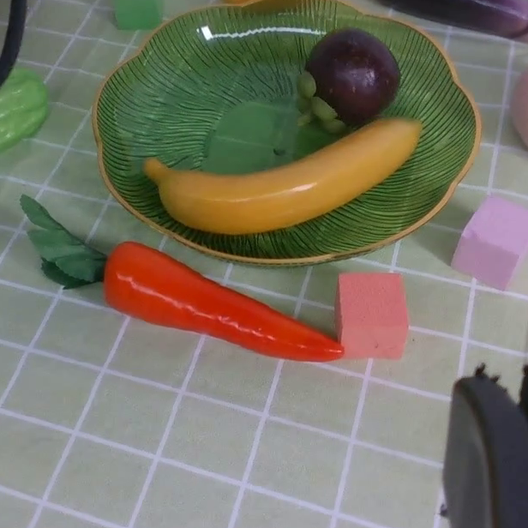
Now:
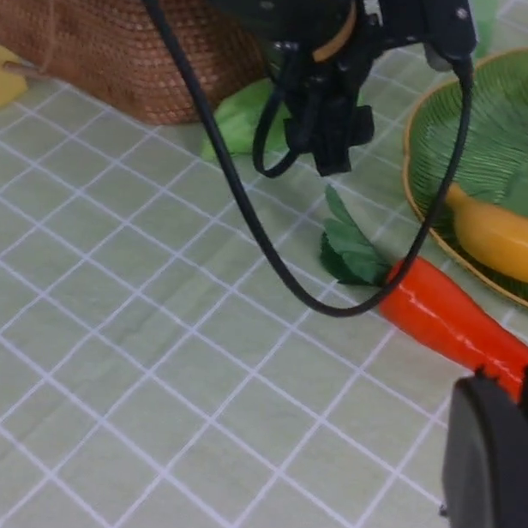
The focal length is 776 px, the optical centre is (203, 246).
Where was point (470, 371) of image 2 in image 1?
[206, 336]
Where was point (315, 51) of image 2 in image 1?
moved
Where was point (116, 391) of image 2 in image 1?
out of view
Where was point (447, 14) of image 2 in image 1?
moved
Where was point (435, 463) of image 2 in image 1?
[193, 437]
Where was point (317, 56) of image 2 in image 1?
moved
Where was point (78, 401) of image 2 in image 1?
out of view
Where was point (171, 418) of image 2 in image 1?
out of view
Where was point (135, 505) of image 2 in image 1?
out of view
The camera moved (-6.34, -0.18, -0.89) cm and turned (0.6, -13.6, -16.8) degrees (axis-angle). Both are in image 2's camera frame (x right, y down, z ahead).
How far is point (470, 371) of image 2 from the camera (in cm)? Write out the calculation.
Same point in image 1: (206, 336)
Lens distortion: small
Corrected for the turn = (206, 336) rotated by (-0.6, 13.6, 16.8) degrees = (363, 371)
Disparity in x = 363 − 470 = -107 px
Pixels from centre = 363 − 203 = 160 px
Depth = (focal length × move right − pixels from centre × move ahead) ÷ disparity = (776 × (-6.34) − 160 × (-0.89)) ÷ (-107) = (-4919.84 − (-142.4)) ÷ (-107) = -4777.44 ÷ (-107) = 44.6 cm
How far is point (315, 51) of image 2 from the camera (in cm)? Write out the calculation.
Same point in image 1: it moved, so can't triangulate
Estimated depth ≈ 41.1 cm
